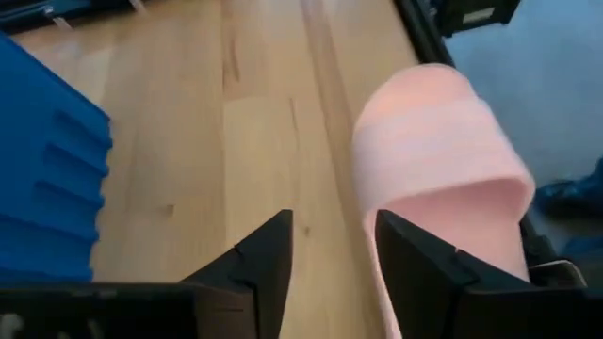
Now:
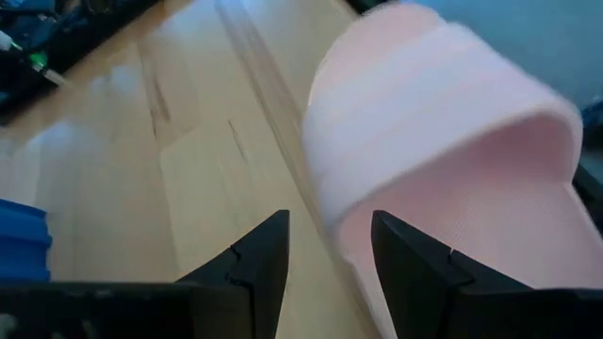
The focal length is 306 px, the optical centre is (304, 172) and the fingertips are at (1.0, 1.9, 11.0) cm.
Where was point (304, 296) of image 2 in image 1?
[317, 249]
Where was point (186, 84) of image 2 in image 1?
[259, 54]
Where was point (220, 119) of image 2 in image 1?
[284, 94]
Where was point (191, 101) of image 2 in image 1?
[261, 70]
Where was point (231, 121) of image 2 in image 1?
[292, 99]
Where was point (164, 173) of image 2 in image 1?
[225, 123]
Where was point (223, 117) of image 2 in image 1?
[286, 93]
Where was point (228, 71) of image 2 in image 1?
[298, 55]
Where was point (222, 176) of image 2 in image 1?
[275, 142]
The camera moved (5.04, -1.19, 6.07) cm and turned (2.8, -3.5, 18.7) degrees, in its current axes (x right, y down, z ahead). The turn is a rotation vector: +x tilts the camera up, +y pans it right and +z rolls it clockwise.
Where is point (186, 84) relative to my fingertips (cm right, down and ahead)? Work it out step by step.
In image 1: (259, 54)
Lens distortion: small
Without the rotation = (259, 54) rotated by (-2.8, 3.5, -18.7) degrees = (246, 89)
Disparity in x = 246 − 186 = 60 px
Pixels from centre = 246 − 304 = -58 px
Depth = (focal length × move right − pixels from centre × move ahead) ÷ disparity = (306 × 5.04 − (-58) × 6.07) ÷ 60 = (1542.24 − (-352.06)) ÷ 60 = 1894.3 ÷ 60 = 31.6 cm
Right of the camera ≈ -12.3 cm
Down from the camera ≈ -9.2 cm
Offset = (right, down, depth) − fingertips = (-12.3, -9.2, 31.6) − (1.0, 1.9, 11.0) = (-13.3, -11.1, 20.6) cm
Would the fingertips close on that exact spot? no
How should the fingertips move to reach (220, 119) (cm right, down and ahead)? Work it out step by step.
In image 1: (284, 94)
Lens distortion: small
Without the rotation = (284, 94) rotated by (-2.8, 3.5, -18.7) degrees = (281, 117)
Disparity in x = 281 − 220 = 61 px
Pixels from centre = 281 − 304 = -23 px
Depth = (focal length × move right − pixels from centre × move ahead) ÷ disparity = (306 × 5.04 − (-23) × 6.07) ÷ 61 = (1542.24 − (-139.61)) ÷ 61 = 1681.85 ÷ 61 = 27.6 cm
Right of the camera = (x − centre x) × depth ÷ focal length = (220 − 304) × 27.6 ÷ 306 = -7.6 cm
Down from the camera = (y − centre y) × depth ÷ focal length = (119 − 172) × 27.6 ÷ 306 = -4.8 cm
Offset = (right, down, depth) − fingertips = (-7.6, -4.8, 27.6) − (1.0, 1.9, 11.0) = (-8.6, -6.7, 16.6) cm
Would the fingertips close on that exact spot? no
